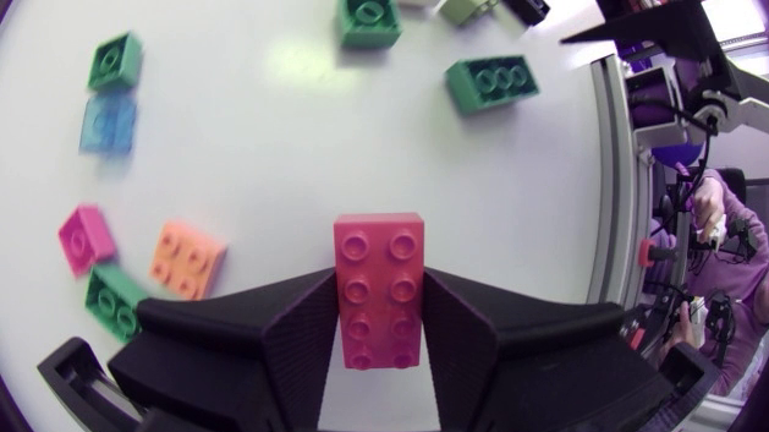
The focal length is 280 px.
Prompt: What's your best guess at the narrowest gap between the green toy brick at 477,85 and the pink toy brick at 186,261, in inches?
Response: 5.8 inches

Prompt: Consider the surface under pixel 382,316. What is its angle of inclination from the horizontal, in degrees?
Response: 16 deg

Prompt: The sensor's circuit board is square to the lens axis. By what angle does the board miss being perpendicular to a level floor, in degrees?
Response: 73 deg

